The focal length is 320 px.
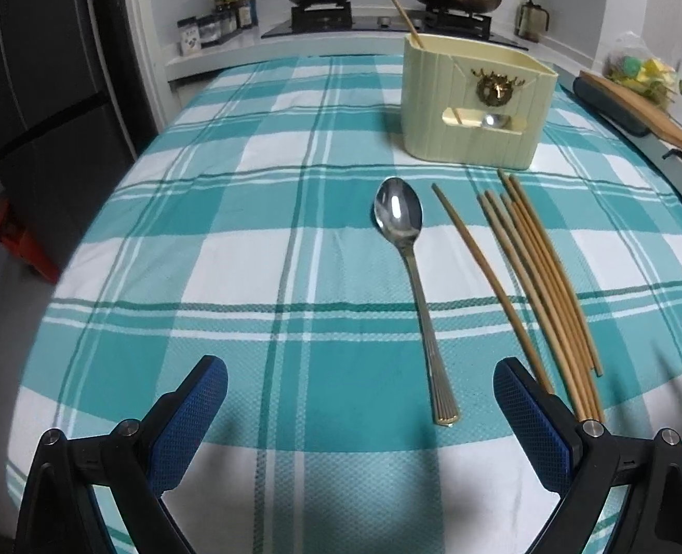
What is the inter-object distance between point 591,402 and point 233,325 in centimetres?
24.5

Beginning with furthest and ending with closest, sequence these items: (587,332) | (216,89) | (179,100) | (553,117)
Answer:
(179,100) > (216,89) > (553,117) > (587,332)

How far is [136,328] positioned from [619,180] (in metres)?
0.58

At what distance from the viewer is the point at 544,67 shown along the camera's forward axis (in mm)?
246

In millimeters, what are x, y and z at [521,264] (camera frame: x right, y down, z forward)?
(141, -10, 224)

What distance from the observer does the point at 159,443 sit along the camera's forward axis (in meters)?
0.06

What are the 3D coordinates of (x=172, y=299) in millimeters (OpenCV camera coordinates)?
(-130, 18, 222)

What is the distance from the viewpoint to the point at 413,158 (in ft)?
1.07

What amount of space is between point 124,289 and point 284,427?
0.595 feet

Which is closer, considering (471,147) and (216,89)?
(471,147)

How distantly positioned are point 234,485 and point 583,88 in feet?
2.84

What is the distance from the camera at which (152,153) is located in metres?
0.37

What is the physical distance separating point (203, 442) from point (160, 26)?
89.3cm

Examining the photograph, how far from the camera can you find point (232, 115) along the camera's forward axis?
43.1 centimetres

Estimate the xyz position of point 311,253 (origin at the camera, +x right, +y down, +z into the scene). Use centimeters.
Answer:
(-2.2, -1.8, 24.4)

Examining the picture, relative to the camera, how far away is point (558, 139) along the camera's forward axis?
1.198 ft

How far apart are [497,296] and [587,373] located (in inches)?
3.49

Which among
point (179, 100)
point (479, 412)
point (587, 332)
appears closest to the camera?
point (479, 412)

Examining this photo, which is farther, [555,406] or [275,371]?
[275,371]

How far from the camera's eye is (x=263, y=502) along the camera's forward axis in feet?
0.45

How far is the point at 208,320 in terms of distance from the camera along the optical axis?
210mm

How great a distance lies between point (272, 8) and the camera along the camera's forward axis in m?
0.89

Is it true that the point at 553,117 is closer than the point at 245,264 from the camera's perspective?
No
